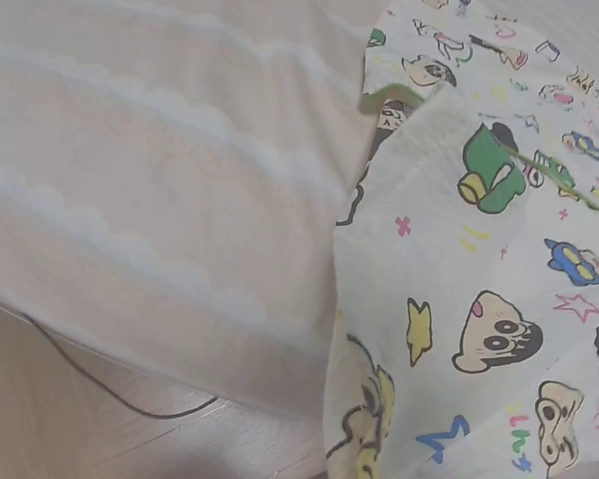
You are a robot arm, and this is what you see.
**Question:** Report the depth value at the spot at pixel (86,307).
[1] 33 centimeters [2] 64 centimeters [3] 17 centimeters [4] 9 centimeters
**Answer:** [3] 17 centimeters

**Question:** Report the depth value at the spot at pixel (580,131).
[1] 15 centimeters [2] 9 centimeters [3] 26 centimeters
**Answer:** [3] 26 centimeters

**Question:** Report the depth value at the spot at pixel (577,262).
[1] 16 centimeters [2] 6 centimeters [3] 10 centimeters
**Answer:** [1] 16 centimeters

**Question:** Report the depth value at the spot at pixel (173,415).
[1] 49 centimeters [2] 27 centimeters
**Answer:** [1] 49 centimeters

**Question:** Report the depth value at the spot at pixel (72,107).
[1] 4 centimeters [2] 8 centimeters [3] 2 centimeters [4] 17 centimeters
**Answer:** [4] 17 centimeters

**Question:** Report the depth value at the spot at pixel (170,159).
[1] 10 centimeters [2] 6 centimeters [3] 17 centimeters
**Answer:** [3] 17 centimeters

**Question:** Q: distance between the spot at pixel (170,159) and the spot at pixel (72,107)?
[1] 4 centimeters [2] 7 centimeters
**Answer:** [2] 7 centimeters

